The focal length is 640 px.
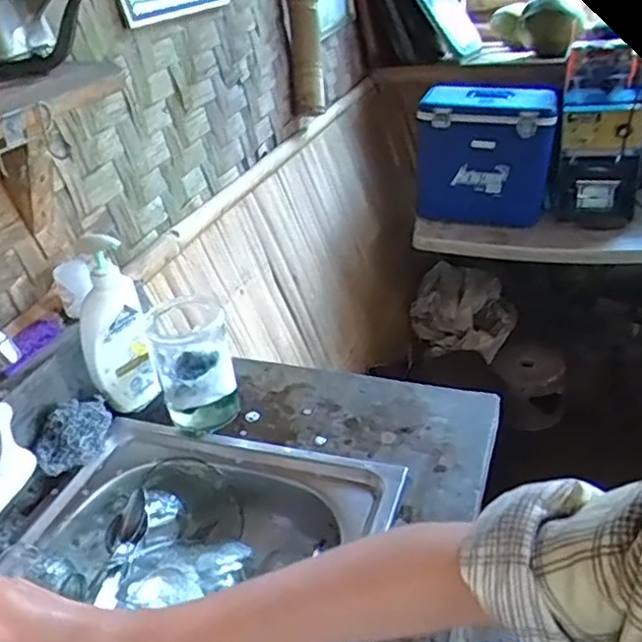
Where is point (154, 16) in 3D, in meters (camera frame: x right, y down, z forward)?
(-0.288, -0.525, 1.109)

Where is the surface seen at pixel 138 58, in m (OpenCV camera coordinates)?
(-0.315, -0.452, 1.108)

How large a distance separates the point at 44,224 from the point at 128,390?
26.0cm

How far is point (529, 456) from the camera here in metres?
2.049

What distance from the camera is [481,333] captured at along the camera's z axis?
80.79 inches

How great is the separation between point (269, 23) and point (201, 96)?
42.1 cm

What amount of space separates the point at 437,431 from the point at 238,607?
487 millimetres

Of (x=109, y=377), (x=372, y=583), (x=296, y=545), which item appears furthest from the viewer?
(x=109, y=377)

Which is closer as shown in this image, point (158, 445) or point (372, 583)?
point (372, 583)

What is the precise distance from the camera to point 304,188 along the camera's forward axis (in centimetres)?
164.8

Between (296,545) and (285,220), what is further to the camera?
(285,220)

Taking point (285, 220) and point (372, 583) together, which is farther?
point (285, 220)

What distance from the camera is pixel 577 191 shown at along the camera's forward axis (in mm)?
1888

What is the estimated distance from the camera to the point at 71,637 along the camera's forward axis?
30.8cm

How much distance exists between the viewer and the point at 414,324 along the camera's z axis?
211.0cm

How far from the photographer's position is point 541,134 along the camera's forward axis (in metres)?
1.768

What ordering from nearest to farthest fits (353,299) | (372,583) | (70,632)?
(70,632) → (372,583) → (353,299)

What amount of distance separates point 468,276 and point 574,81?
63.7 centimetres

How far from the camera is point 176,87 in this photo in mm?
1209

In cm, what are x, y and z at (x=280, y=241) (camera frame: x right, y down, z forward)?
(-9.6, -18.6, 151.1)

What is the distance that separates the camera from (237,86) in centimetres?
138.1

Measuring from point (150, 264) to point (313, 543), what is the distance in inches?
21.23

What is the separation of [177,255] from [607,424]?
1503mm
